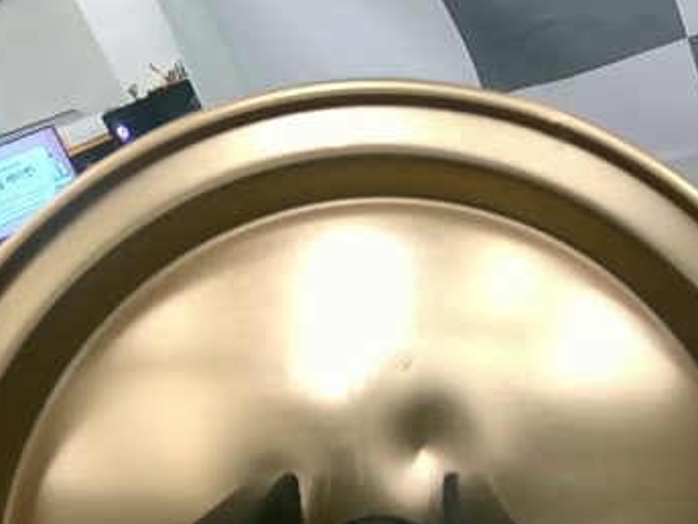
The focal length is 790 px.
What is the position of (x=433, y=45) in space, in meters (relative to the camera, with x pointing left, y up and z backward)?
(-0.064, 0.161, -0.596)

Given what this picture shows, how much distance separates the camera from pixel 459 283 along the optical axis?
0.494ft

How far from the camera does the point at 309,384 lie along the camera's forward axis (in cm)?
15.0

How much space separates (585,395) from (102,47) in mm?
4798

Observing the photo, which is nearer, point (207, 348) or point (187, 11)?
point (207, 348)

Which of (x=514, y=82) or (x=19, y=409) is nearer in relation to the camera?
(x=19, y=409)

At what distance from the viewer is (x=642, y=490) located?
0.138 meters

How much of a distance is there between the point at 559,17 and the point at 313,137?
45.8 cm

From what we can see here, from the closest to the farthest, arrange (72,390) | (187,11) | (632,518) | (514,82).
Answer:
(632,518)
(72,390)
(514,82)
(187,11)

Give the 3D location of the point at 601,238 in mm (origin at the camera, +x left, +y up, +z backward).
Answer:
(-48, 5, -145)

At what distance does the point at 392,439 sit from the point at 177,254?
55 mm

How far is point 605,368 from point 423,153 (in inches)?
2.10

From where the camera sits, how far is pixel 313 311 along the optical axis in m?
0.153

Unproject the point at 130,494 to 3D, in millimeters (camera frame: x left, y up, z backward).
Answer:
(40, -43, -150)

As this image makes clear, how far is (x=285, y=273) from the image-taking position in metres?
0.156

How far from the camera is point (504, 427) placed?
144mm

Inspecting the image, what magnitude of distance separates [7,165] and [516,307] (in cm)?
401.2

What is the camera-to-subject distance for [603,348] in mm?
144

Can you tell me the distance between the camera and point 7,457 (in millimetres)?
154

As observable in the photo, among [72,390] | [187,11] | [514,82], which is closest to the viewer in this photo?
[72,390]

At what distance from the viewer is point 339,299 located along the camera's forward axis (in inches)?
6.02

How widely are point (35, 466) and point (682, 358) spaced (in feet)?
0.407
